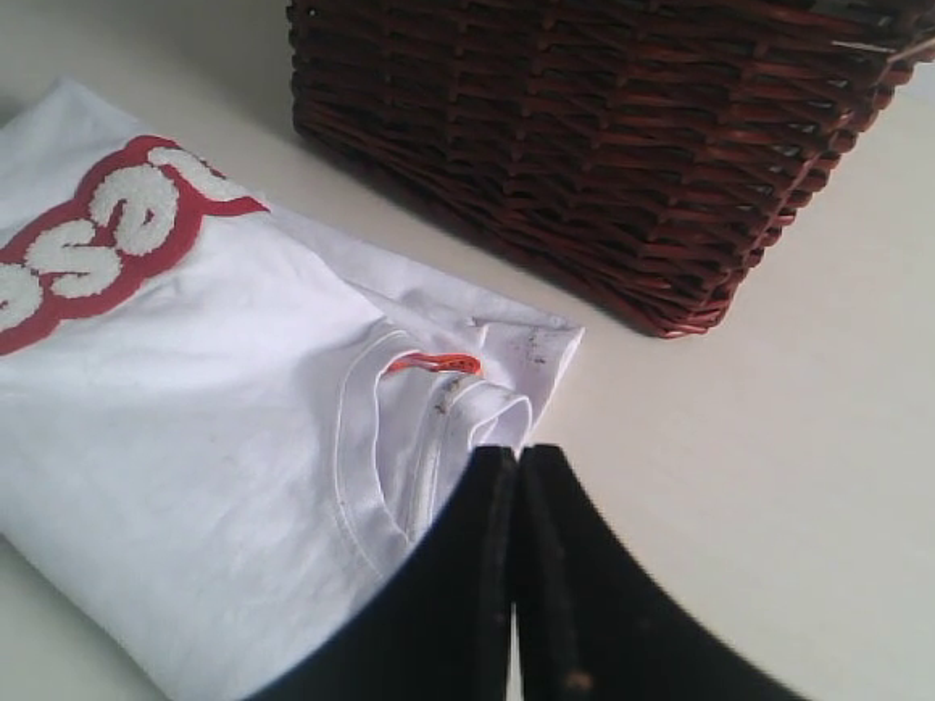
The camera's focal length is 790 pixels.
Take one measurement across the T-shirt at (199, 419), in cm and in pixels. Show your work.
True size ~ 21.1 cm
Endpoints: (100, 624), (299, 216)
Apparent size = sqrt((299 - 100)**2 + (624 - 216)**2) = 454 px
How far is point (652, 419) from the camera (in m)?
0.393
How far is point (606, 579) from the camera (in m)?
0.080
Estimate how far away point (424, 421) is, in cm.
33.2
